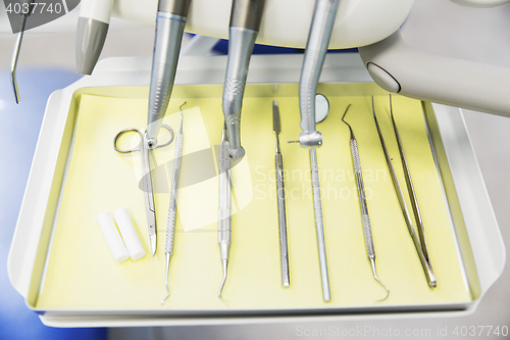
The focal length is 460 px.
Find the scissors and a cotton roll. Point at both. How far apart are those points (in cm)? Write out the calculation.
Scissors: at (146, 178), depth ~ 36.1 cm
Cotton roll: at (129, 234), depth ~ 33.5 cm
Offset across the image ~ 4.1 cm
Depth offset = 36.1 - 33.5 = 2.6 cm
Total distance = sqrt(offset across the image**2 + depth offset**2) = sqrt(4.1**2 + 2.6**2) = 4.9 cm
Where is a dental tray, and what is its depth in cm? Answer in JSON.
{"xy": [254, 266], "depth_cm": 33.2}
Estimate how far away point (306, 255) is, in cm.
33.6
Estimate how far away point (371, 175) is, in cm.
36.8
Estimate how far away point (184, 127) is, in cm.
39.2
